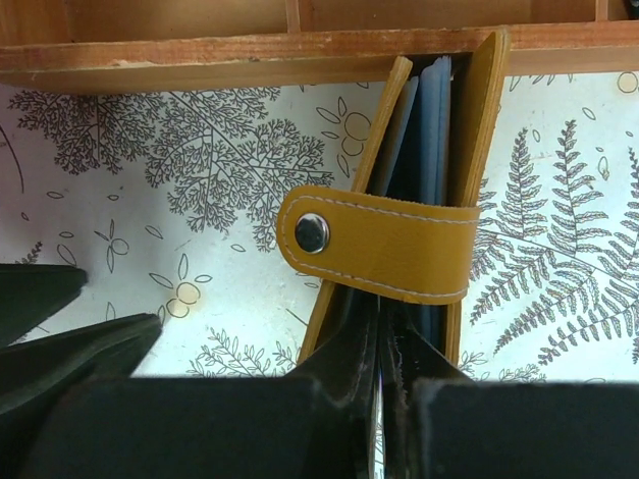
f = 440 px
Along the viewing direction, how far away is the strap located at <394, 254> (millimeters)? 96 mm
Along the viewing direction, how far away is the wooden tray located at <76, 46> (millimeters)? 112 mm
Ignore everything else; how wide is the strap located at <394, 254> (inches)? 0.8 in
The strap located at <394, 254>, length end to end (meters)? 0.046 m
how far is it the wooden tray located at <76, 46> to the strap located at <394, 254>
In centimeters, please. 9.9 cm
